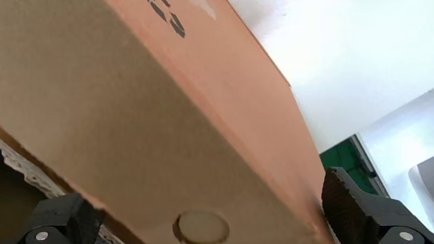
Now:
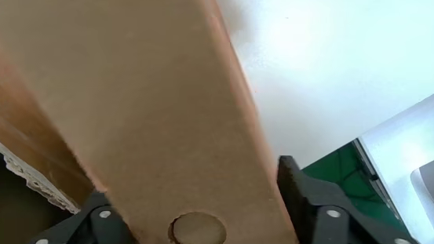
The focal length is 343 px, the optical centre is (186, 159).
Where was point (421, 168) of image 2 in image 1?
[420, 165]
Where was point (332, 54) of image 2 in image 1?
[329, 51]
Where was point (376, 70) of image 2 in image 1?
[373, 66]
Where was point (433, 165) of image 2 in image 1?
[431, 163]
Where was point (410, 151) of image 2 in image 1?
[409, 148]
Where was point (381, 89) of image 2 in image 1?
[378, 86]
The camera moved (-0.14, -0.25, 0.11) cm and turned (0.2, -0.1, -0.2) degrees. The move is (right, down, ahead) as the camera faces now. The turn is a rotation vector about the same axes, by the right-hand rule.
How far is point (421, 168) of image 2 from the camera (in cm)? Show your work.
In image 1: (420, 165)
Lens distortion: small
With the camera's turn undone = (420, 165) rotated by (-0.2, 0.1, 0.2) degrees = (421, 167)
Shift in y = 167 - 168 = -1 px, too small to triangulate
Depth by eye ≈ 83.1 cm
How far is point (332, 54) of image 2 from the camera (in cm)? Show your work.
In image 1: (329, 51)
Lens distortion: small
With the camera's turn undone = (329, 51) rotated by (-0.2, 0.1, 0.2) degrees = (330, 53)
Shift in x = 330 - 332 = -2 px, too small to triangulate
Depth by eye ≈ 35.0 cm
